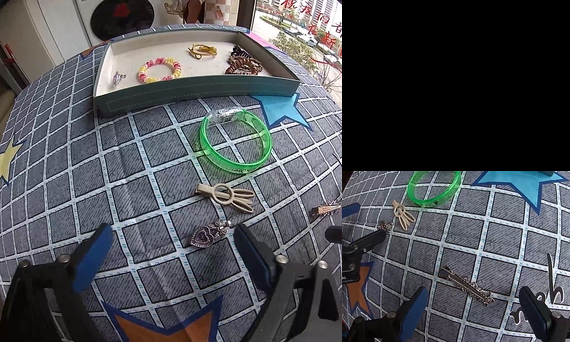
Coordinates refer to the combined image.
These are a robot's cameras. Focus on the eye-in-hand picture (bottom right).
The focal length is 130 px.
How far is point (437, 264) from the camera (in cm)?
14.1
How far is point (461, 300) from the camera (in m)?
0.133
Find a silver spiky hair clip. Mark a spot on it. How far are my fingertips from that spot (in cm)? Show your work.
Where the fingertips would meet: at (474, 289), depth ≈ 12.9 cm
Silver spiky hair clip: at (466, 284), depth ≈ 13.3 cm
Ahead = object depth − fingertip depth = 13.3 − 12.9 = 0.4 cm
Right of the fingertips ≈ -0.8 cm
Down from the fingertips ≈ -0.4 cm
Total distance = √(ahead² + right² + down²) = √(0.4² + (-0.8)² + (-0.4)²) = 1.0 cm
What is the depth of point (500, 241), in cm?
13.4
